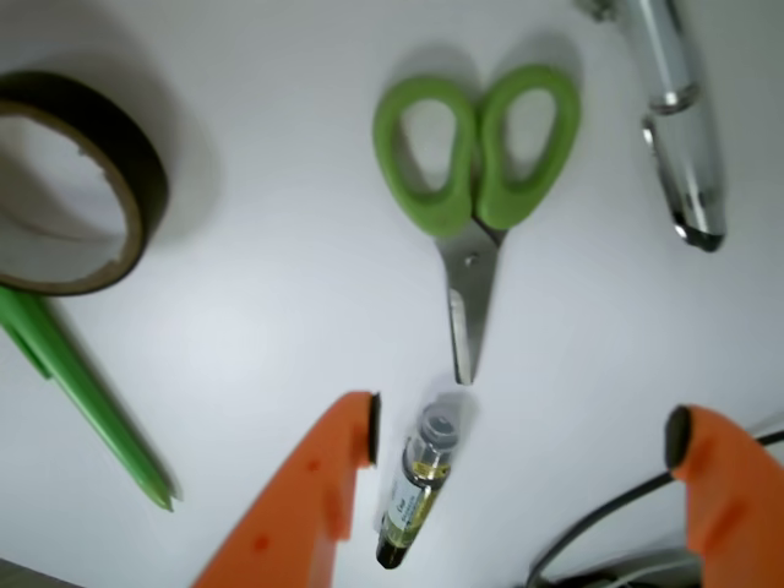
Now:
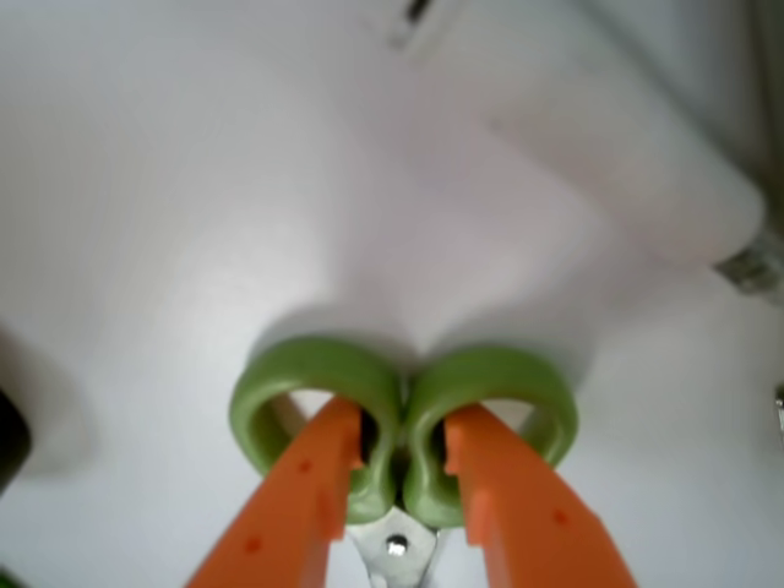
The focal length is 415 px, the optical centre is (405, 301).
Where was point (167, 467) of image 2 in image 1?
[265, 218]
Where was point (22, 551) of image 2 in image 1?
[125, 348]
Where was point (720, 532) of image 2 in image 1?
[616, 249]
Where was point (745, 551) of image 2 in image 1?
[635, 270]
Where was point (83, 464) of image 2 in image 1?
[204, 224]
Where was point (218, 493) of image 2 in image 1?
[298, 242]
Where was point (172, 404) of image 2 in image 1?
[276, 153]
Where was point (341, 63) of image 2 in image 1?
out of view
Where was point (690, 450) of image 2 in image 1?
[586, 167]
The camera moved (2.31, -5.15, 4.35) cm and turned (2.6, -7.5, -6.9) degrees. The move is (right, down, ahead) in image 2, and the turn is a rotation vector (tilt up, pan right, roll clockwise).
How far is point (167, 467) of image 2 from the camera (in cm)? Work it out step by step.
Match in image 1: (265, 218)
Lens distortion: small
Without the rotation = (265, 218) rotated by (-2.6, 7.5, 6.9) degrees = (333, 227)
Disparity in y = 227 - 467 = -240 px
Pixels from centre = 227 - 301 = -74 px
Depth = (focal length * move down - pixels from centre * move ahead) / disparity = (415 * (-5.15) - (-74) * 4.35) / (-240) = (-2137.25 - (-321.9)) / (-240) = -1815.35 / (-240) = 7.6 cm
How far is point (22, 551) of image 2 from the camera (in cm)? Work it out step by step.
Match in image 1: (125, 348)
Lens distortion: too large to triangulate
Depth by eye ≈ 10.2 cm
